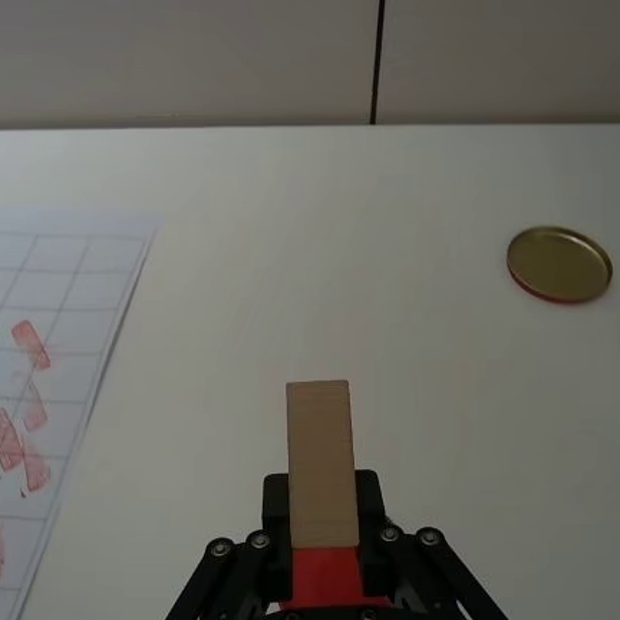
Width across the gold lid, please. About 6.3 centimeters
Checking: how far is the gold lid from my camera right now? About 34.3 centimeters
